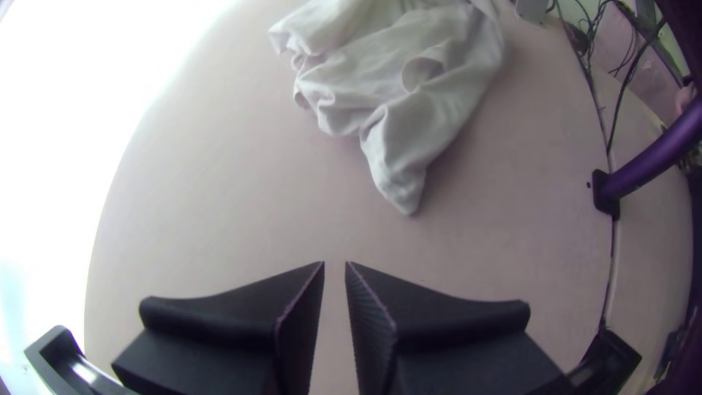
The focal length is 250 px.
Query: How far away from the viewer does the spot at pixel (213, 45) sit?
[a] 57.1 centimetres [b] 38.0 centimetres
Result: b
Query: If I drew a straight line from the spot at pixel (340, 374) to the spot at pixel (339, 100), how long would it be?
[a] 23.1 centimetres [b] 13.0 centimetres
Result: a
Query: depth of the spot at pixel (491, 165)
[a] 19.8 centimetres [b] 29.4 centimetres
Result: a
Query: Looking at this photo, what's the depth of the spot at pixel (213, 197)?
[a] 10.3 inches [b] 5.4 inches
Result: a
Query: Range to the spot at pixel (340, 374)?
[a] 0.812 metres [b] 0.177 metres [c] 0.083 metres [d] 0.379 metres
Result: b
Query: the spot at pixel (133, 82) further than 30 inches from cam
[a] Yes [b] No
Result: b
